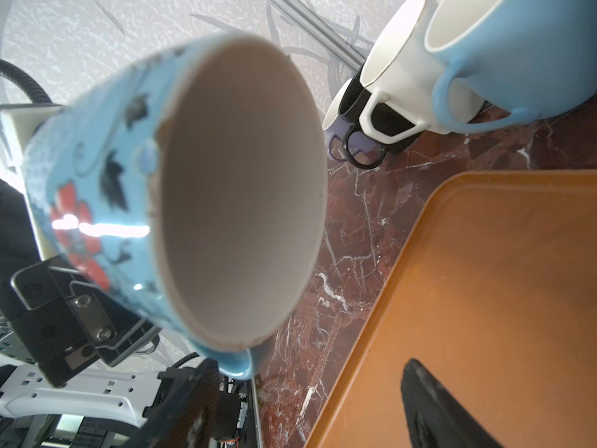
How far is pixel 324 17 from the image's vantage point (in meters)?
0.637

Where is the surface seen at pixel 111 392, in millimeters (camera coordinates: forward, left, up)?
(366, 267, -226)

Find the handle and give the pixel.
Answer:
(239, 365)

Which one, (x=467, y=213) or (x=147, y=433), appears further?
(x=467, y=213)

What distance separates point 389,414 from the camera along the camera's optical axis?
203 mm

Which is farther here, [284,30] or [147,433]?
[284,30]

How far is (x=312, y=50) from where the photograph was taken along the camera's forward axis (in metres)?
0.687

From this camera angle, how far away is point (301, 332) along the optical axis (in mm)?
397

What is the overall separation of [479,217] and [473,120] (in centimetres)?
11.6

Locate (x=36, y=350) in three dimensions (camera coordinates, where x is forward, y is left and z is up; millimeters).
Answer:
(142, 143, -65)

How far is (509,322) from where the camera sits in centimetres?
15.5

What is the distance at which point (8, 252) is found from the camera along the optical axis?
0.182 metres

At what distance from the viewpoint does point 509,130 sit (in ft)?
0.706

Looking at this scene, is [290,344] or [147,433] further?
[290,344]

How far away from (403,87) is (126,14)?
0.673m

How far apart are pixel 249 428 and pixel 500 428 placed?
1.242 feet

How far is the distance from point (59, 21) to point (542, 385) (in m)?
0.903

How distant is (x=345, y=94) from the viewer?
372 mm
